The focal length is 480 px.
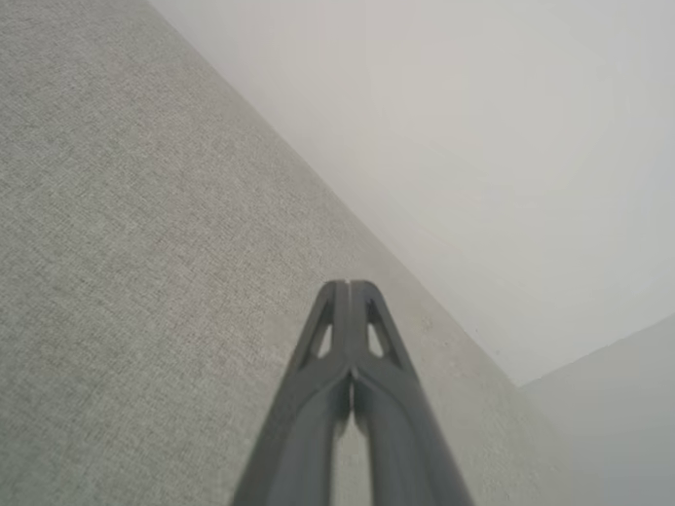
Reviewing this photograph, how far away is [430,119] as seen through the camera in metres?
0.589

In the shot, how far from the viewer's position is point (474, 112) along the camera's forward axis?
57.9cm

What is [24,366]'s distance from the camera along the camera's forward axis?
0.176 m

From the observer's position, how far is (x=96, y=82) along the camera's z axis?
0.278 metres

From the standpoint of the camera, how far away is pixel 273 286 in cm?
29.4

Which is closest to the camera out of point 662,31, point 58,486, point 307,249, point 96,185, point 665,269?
point 58,486

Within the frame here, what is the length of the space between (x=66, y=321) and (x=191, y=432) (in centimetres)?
6.8

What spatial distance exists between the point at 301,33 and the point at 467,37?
19.2 centimetres

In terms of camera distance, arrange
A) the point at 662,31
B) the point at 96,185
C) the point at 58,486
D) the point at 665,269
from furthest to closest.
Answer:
the point at 665,269 → the point at 662,31 → the point at 96,185 → the point at 58,486

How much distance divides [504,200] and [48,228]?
0.568 metres

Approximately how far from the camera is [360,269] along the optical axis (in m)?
0.400

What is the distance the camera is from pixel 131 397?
198mm

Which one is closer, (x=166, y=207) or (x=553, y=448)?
(x=166, y=207)

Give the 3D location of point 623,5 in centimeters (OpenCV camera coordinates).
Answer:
(31.7, -27.4, 49.0)

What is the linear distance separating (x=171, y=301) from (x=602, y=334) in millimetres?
756

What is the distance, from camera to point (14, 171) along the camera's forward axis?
0.208 m

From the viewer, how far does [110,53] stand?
1.008ft

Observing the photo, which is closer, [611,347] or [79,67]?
[79,67]

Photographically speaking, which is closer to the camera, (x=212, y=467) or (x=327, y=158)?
(x=212, y=467)

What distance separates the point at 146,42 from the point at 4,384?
0.276 m

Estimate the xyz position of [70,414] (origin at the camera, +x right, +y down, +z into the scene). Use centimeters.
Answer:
(-9.5, 5.8, 17.9)

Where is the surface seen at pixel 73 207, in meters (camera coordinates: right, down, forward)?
(-0.120, -0.021, 0.221)

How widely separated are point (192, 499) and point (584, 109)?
586 millimetres
